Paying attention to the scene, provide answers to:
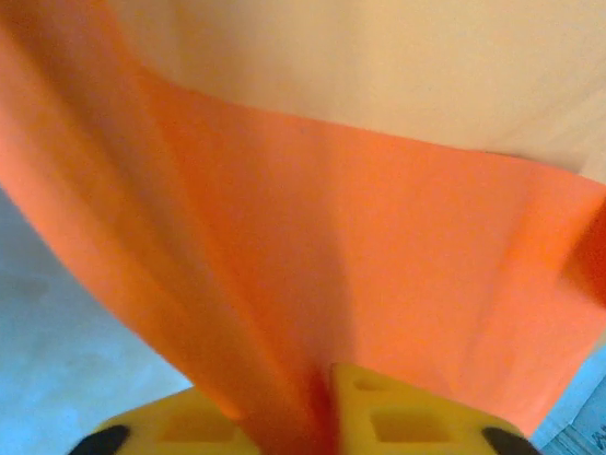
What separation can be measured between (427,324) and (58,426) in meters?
0.132

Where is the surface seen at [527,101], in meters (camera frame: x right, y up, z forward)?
(0.072, 0.041, 0.137)

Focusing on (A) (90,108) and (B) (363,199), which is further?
(B) (363,199)

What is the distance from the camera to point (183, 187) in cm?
8.4

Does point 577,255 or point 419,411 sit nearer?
point 419,411

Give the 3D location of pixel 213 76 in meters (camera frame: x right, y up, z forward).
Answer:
(-0.016, 0.028, 0.078)

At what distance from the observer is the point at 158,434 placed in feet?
0.206

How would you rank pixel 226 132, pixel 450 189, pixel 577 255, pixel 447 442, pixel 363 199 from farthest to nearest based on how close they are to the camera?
pixel 577 255 → pixel 450 189 → pixel 363 199 → pixel 226 132 → pixel 447 442

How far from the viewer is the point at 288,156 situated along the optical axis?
9.6 centimetres

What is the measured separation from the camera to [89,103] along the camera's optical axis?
0.213ft

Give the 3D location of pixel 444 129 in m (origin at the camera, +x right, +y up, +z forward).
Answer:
(0.040, 0.028, 0.122)

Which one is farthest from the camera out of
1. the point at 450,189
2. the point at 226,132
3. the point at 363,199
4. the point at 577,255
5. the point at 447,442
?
the point at 577,255

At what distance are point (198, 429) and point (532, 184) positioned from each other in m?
0.154

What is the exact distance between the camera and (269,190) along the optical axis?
0.098m

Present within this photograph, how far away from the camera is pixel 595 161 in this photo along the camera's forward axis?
0.630 feet

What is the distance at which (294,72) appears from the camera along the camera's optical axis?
0.087 meters

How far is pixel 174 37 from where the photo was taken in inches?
2.80

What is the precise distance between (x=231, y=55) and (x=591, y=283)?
0.286m

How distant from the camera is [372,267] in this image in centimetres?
13.5

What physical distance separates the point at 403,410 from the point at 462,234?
0.100m

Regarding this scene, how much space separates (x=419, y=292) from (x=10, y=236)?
12.9cm

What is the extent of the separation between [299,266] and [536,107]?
3.83 inches

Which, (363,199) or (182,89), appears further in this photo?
(363,199)
